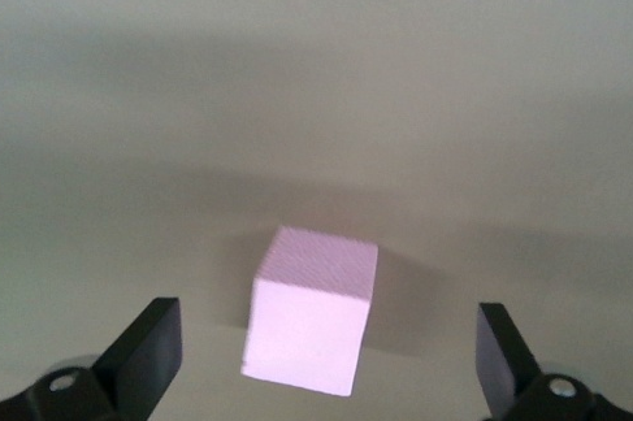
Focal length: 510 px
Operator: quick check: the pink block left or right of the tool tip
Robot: That's left.
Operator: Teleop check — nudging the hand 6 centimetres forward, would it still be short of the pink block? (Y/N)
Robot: Y
